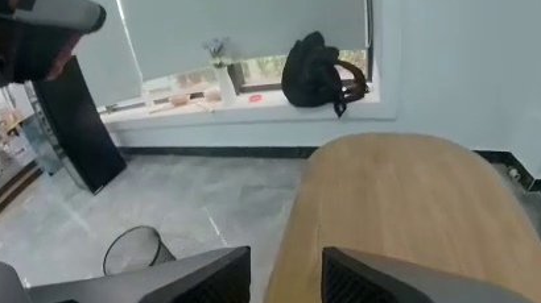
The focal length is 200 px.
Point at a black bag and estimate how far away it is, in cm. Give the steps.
Location: (312, 82)
Opposite edges: (289, 54), (346, 105)
Size in pixels = √((346 − 289)² + (105 − 54)²) = 76 px
Physical size ≈ 39.1 cm
Depth = focal length × physical size ÷ size in pixels = 200 × 39.1 ÷ 76 = 102.9 cm
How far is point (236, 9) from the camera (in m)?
1.081
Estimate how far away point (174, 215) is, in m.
1.020
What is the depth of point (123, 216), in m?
1.038
